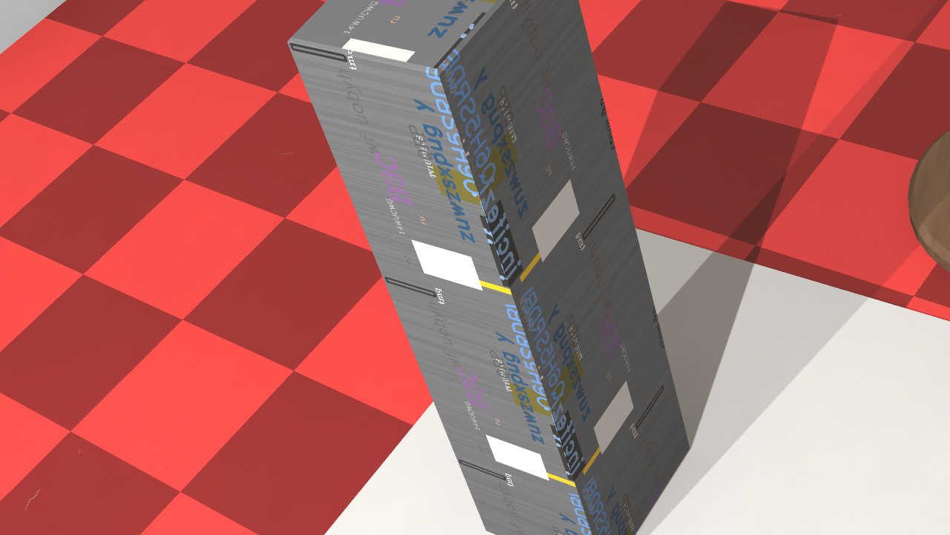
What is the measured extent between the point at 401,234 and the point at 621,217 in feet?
0.190

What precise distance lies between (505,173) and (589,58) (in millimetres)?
37

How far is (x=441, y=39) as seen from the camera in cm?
32.4

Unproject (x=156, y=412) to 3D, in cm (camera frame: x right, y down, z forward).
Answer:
(-10.3, 4.7, 52.4)

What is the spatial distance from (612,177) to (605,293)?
3.0 cm

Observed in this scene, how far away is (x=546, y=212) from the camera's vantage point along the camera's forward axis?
36.3cm

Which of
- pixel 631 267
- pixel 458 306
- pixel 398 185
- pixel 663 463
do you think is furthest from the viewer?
pixel 663 463

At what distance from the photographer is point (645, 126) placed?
0.565 m

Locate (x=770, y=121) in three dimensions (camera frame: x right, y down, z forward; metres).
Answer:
(0.101, -0.050, 0.551)

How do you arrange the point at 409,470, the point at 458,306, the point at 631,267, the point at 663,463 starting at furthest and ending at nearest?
the point at 409,470
the point at 663,463
the point at 631,267
the point at 458,306

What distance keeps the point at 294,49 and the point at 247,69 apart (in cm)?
31.9

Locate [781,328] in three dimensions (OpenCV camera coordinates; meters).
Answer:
(0.091, 0.018, 0.482)

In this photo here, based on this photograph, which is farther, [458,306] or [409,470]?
[409,470]

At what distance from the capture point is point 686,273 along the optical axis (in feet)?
1.668

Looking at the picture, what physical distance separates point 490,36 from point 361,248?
0.235m

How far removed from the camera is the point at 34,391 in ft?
1.792

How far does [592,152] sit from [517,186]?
0.100ft

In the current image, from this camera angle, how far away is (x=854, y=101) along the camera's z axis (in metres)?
0.547

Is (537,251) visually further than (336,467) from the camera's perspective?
No

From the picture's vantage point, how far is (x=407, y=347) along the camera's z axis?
0.517 metres

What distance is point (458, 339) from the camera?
0.387 meters

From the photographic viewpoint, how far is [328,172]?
591mm
